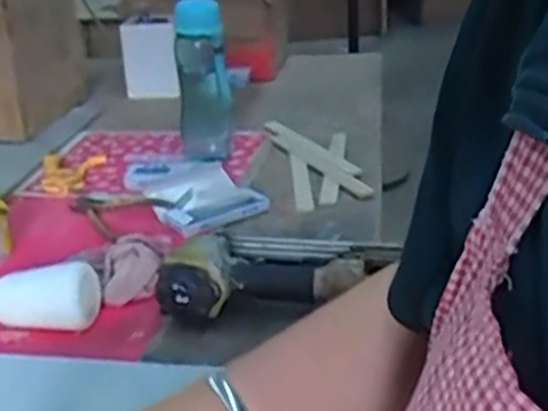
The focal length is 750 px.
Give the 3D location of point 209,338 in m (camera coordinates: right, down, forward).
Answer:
(-0.060, 0.123, 0.701)

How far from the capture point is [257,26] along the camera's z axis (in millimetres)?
1554

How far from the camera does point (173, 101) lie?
59.86 inches

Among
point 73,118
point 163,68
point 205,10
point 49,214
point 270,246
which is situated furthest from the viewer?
point 163,68

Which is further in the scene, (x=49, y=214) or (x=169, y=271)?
(x=49, y=214)

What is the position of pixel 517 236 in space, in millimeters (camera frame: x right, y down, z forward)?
(74, 9, 233)

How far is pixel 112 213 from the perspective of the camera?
0.959 meters

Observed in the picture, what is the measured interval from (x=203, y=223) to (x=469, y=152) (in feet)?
2.131

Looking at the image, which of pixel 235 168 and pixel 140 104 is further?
pixel 140 104

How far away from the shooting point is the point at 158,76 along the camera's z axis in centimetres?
152.3

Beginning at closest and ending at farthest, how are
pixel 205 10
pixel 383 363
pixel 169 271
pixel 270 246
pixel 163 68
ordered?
pixel 383 363, pixel 169 271, pixel 270 246, pixel 205 10, pixel 163 68

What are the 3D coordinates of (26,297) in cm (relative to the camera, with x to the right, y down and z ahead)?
(-23.9, 8.9, 72.0)

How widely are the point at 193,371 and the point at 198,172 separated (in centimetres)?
47.0

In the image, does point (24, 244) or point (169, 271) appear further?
point (24, 244)

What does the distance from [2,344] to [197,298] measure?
7.76 inches

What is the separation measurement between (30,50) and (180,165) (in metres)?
0.381

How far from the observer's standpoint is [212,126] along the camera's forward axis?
1.168 metres

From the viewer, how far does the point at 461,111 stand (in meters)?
0.293

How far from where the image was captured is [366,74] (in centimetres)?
158.4

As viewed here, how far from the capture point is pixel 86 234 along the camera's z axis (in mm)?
987

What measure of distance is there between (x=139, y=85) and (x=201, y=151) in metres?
0.411

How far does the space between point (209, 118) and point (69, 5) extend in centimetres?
48.8

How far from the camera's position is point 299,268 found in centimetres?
75.0
